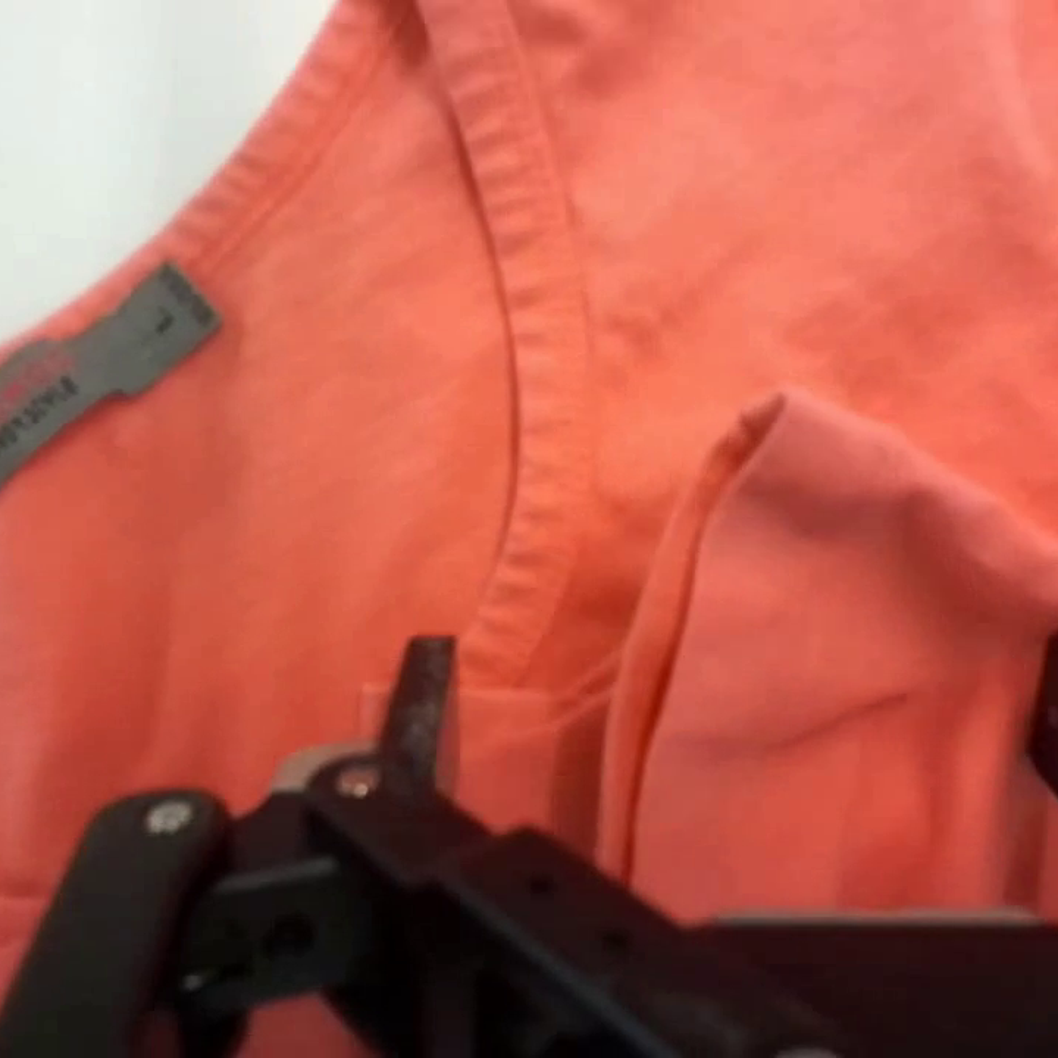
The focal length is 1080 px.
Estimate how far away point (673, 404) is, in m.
0.173
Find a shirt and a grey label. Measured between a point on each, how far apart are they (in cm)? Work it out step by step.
Shirt: at (839, 219), depth ≈ 17.0 cm
Grey label: at (55, 419), depth ≈ 17.2 cm
Gap across the image ≈ 12.8 cm
Depth gap = 17.2 - 17.0 = 0.2 cm
Total distance = √(gap across the image² + depth gap²) = √(12.8² + 0.2²) = 12.8 cm
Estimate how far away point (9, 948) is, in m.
0.180
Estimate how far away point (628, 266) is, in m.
0.172
